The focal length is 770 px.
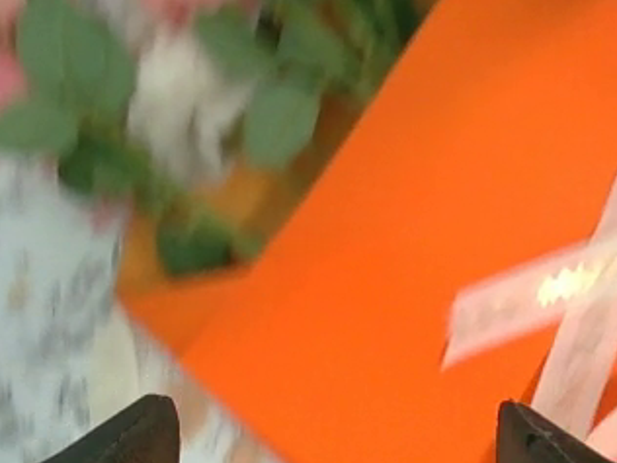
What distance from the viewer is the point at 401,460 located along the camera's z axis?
0.979 ft

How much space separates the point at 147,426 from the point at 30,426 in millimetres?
253

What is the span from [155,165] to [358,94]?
0.095 m

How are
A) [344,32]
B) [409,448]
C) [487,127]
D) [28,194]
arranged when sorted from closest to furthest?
[409,448], [487,127], [344,32], [28,194]

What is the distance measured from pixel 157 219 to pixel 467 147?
139 mm

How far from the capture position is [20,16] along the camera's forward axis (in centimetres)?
33.0

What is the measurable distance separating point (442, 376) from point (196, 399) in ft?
0.375

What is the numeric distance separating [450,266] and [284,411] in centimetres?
9.1

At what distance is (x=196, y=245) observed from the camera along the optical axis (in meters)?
0.343

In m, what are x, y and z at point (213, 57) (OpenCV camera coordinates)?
(-0.039, -0.072, 0.332)

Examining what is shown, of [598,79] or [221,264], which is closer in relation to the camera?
[598,79]

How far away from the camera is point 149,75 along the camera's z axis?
0.340 metres

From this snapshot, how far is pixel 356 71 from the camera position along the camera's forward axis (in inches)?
13.45

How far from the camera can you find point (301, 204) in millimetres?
332

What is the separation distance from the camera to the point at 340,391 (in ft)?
1.011

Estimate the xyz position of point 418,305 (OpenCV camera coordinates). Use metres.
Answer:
(0.046, 0.031, 0.315)

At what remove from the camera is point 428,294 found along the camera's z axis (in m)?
0.315

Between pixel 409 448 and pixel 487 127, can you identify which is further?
pixel 487 127

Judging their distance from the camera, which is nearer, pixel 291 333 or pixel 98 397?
pixel 291 333

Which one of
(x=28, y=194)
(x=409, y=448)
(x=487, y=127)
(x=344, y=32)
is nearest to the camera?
(x=409, y=448)

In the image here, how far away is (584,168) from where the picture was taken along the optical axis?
313 millimetres

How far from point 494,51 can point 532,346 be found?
123 millimetres

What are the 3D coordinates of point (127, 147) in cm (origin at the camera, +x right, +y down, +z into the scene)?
(-8.0, -3.6, 34.6)
